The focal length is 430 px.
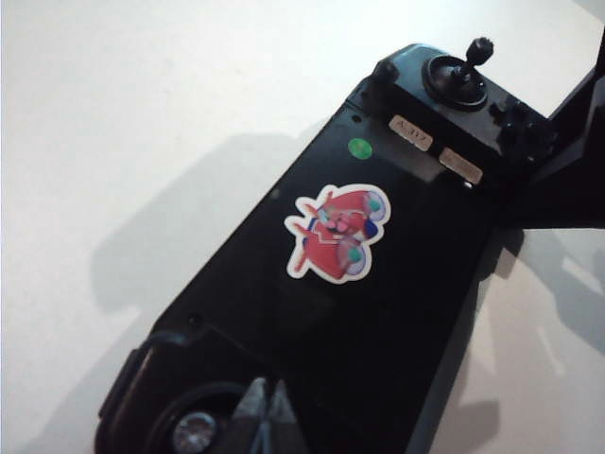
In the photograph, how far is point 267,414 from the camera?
9.3cm

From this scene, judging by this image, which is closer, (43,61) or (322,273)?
(322,273)

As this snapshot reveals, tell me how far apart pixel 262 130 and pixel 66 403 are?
0.13 metres

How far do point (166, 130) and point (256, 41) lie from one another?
7.4 centimetres

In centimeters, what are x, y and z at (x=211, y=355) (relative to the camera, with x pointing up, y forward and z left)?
(-3.3, 11.1, 2.6)

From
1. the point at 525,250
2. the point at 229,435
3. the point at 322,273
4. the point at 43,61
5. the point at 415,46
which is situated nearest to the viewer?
the point at 229,435

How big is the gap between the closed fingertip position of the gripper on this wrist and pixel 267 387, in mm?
13

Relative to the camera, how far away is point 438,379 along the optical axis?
0.17m

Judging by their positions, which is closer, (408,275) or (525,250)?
(408,275)

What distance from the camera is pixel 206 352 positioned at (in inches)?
4.35

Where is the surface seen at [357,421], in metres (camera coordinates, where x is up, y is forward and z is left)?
(-0.053, 0.119, -0.013)

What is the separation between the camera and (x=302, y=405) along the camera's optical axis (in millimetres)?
116

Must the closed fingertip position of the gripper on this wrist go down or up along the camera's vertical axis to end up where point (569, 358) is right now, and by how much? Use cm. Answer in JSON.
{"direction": "down", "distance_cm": 2.1}

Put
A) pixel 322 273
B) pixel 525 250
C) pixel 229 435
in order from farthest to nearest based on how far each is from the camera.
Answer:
pixel 525 250, pixel 322 273, pixel 229 435

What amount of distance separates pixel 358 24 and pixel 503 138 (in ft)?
0.39

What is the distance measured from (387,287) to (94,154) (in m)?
0.12

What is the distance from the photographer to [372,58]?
239 mm

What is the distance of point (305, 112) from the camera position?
8.10 inches

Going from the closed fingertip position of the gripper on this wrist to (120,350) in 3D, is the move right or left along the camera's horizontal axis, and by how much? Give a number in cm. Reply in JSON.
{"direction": "left", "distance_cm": 5.0}

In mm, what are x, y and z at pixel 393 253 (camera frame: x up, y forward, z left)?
(-9, 150, -29)

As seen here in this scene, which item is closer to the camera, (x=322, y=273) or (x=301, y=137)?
(x=322, y=273)

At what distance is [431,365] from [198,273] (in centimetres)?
7.8

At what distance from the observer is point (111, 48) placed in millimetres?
183

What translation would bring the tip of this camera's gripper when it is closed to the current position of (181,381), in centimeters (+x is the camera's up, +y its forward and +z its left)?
(0.1, 0.9, 2.2)

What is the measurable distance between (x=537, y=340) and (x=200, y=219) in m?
0.16

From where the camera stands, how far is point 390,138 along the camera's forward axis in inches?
6.93

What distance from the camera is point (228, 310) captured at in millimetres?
123
